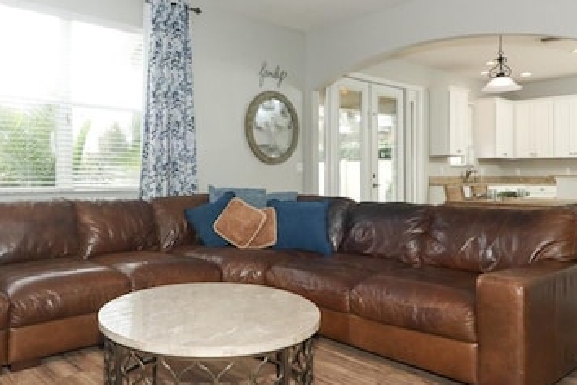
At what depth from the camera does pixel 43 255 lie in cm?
320

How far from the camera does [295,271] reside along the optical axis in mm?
3365

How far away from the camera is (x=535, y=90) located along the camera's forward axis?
917cm

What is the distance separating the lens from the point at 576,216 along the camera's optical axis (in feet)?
10.3

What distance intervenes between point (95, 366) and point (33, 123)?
2150mm

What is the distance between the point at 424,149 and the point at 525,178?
6.62 ft

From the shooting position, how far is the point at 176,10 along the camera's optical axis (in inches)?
178

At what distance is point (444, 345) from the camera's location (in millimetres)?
2673

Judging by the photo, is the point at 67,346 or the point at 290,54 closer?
the point at 67,346

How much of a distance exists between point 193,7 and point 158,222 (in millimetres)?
2401

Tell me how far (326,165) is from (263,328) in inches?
183

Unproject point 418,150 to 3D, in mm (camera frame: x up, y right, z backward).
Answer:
(680, 1998, -7935)

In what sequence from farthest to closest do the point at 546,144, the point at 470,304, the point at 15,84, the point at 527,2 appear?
the point at 546,144
the point at 527,2
the point at 15,84
the point at 470,304

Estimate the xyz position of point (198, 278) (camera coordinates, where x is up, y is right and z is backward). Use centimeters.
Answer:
(-59, -64, -331)

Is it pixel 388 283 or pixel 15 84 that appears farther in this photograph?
pixel 15 84

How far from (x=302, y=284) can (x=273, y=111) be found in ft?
9.76

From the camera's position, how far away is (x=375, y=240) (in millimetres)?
3744

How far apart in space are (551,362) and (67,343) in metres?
2.57

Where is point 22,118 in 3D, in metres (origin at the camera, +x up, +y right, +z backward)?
(0.61, -2.19, -3.65)

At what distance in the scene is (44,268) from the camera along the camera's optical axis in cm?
284

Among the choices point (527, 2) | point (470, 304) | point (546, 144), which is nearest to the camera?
point (470, 304)

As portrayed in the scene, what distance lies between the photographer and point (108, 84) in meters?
4.24

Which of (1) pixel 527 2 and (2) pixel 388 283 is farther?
(1) pixel 527 2
